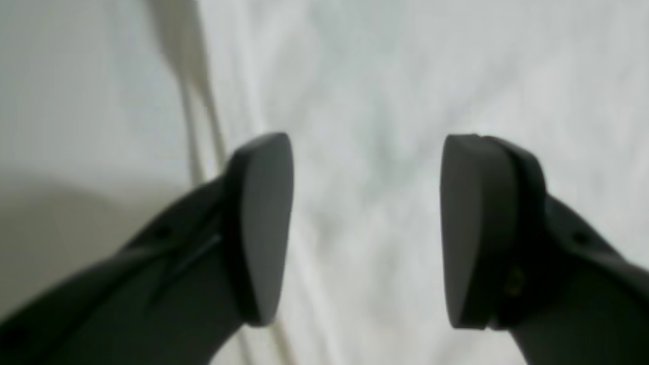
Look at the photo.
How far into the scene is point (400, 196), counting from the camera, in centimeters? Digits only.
18.3
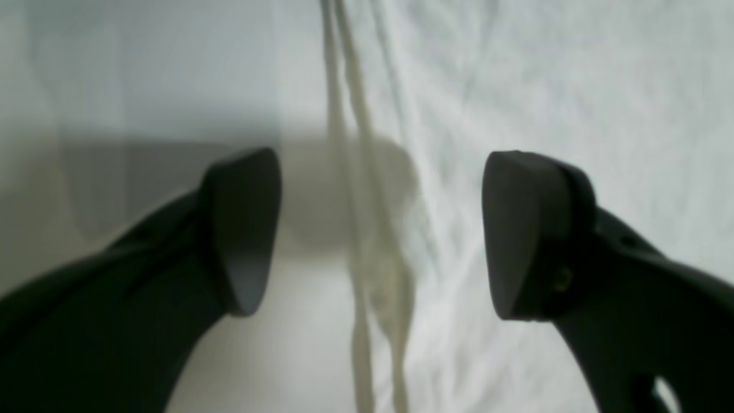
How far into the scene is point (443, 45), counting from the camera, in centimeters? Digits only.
13.1
